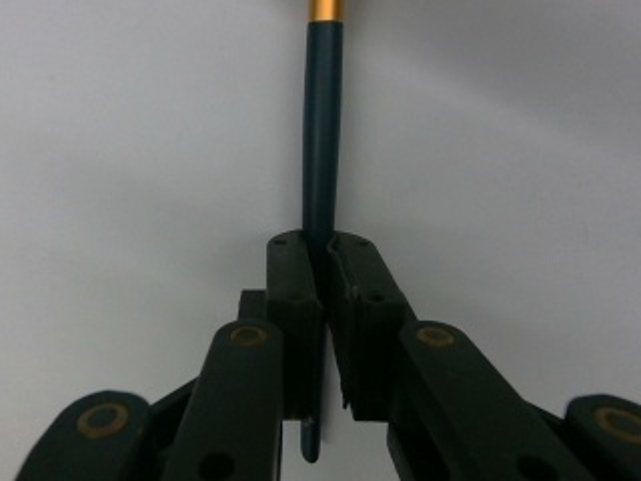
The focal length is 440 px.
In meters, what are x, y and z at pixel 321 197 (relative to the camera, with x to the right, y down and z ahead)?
(0.000, -0.009, 0.090)

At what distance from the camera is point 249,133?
0.337 feet

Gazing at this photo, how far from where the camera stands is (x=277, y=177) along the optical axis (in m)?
0.105

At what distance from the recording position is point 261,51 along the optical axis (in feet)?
0.322

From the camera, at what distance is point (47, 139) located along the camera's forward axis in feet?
0.331

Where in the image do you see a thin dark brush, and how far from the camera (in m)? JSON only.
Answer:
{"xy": [319, 129], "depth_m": 0.084}

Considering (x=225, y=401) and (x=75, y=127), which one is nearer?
(x=225, y=401)

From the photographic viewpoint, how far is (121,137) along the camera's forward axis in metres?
0.102

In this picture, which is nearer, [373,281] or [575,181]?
[373,281]

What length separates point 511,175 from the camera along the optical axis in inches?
4.23

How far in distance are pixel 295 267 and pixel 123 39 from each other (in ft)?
0.224

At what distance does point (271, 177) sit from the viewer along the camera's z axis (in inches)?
4.15

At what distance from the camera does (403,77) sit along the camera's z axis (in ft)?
0.331

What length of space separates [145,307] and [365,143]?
0.232 ft

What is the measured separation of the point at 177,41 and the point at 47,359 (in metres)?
0.093

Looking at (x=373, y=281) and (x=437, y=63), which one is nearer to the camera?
(x=373, y=281)

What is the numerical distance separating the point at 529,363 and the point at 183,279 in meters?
0.094

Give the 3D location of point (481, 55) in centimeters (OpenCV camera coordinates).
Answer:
(3.6, -4.1, 10.1)
